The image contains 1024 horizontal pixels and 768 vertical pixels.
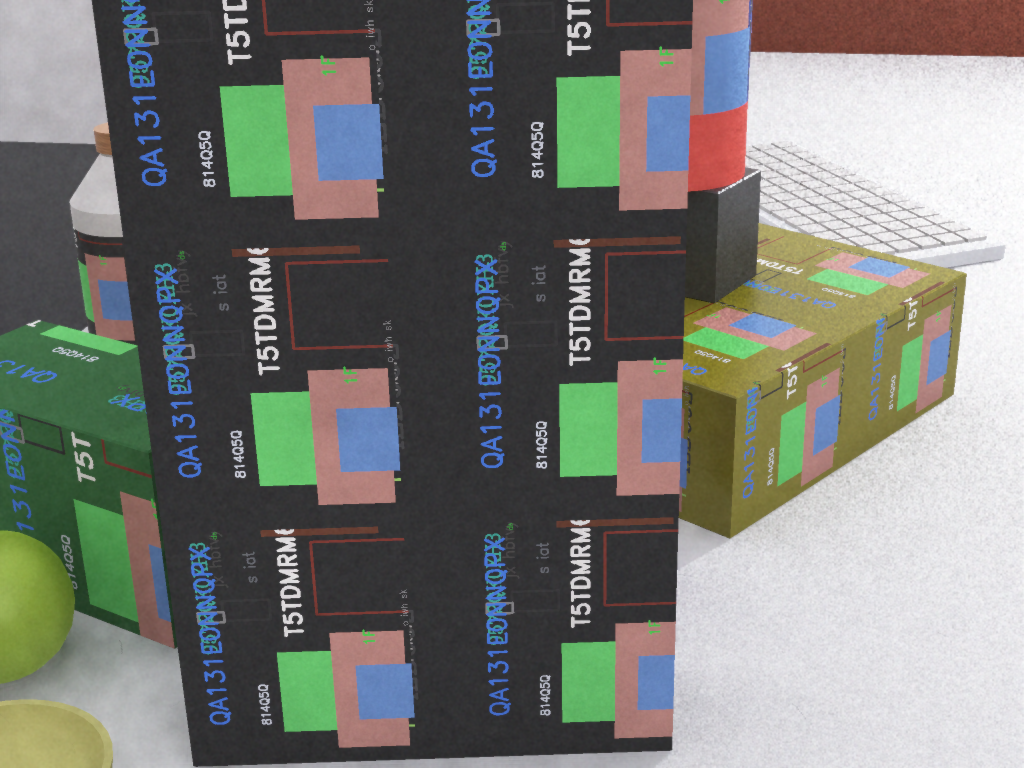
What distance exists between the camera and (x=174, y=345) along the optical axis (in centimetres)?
50.9

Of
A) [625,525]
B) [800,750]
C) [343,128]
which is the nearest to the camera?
[343,128]

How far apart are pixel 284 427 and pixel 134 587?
172 millimetres

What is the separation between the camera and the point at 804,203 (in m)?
1.16

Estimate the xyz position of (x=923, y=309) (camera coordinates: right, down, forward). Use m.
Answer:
(0.222, -0.040, 0.816)

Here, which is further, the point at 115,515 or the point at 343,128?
the point at 115,515

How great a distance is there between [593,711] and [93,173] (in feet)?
1.65

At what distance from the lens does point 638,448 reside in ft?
1.74

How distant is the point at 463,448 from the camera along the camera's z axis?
52.8 centimetres

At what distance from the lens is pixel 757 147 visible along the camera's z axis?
1302mm

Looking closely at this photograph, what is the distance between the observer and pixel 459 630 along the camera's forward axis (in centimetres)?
55.9

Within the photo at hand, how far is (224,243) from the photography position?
495 mm

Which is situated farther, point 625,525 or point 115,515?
point 115,515

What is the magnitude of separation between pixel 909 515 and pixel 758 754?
8.26 inches

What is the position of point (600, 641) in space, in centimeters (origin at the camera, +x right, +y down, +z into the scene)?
(3.3, 9.6, 56.2)

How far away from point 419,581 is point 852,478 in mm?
316

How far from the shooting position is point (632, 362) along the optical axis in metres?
0.52

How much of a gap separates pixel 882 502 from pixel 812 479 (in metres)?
0.04

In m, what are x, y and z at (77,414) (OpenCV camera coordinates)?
(-0.186, 0.013, 0.649)

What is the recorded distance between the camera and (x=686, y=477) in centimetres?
73.7

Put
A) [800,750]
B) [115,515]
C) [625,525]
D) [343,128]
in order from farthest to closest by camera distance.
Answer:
[115,515], [800,750], [625,525], [343,128]

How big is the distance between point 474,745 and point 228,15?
0.29 meters
